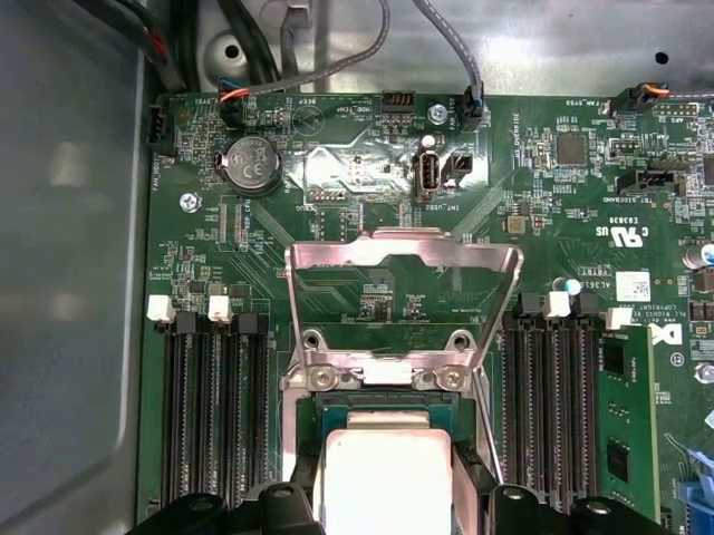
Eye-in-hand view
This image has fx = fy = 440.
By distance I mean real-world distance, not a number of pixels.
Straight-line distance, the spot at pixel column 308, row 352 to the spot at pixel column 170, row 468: 2.6 inches.
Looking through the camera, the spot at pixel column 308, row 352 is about 6.3 inches away.
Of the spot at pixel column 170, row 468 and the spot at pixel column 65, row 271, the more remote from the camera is the spot at pixel column 170, row 468.
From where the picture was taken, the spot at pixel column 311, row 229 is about 6.6 inches away.
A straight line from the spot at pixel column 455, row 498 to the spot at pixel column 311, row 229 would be 4.1 inches long.
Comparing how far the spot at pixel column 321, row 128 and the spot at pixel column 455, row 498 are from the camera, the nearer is the spot at pixel column 455, row 498.
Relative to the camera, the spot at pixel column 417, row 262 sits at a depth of 6.6 inches.
